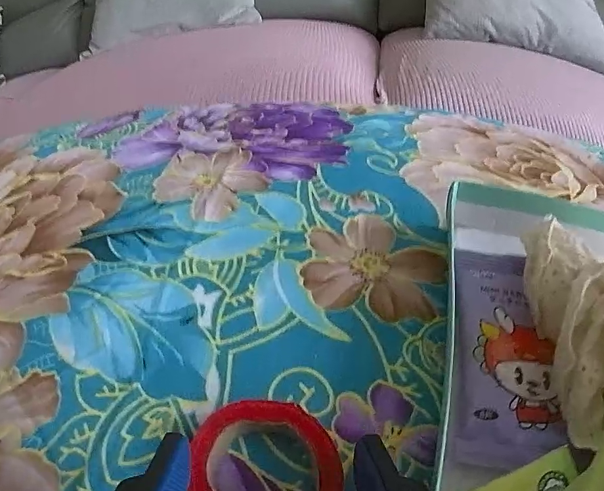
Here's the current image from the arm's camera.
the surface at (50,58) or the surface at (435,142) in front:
The surface at (435,142).
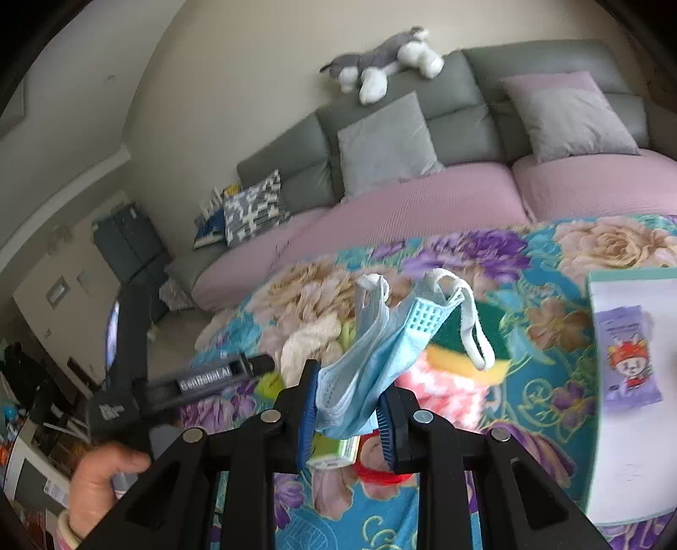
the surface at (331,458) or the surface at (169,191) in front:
The surface at (331,458).
